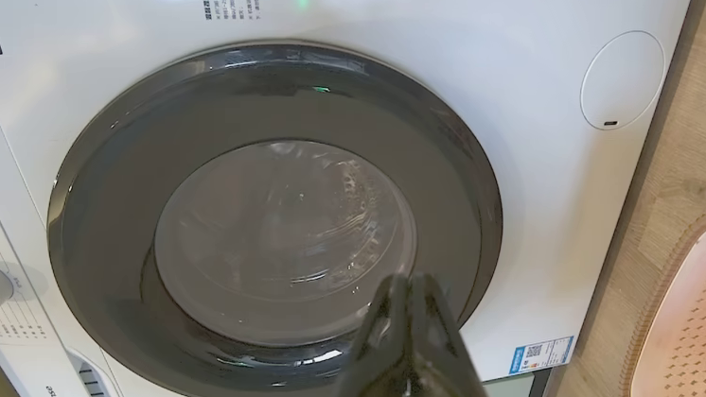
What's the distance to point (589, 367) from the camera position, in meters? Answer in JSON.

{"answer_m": 0.756}

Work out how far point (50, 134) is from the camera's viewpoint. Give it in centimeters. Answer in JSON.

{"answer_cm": 46.5}

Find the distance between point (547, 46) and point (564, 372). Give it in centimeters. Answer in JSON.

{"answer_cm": 63.6}

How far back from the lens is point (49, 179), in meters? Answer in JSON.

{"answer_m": 0.485}

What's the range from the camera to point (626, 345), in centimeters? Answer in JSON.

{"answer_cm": 65.1}

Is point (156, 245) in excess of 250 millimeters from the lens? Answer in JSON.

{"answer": true}

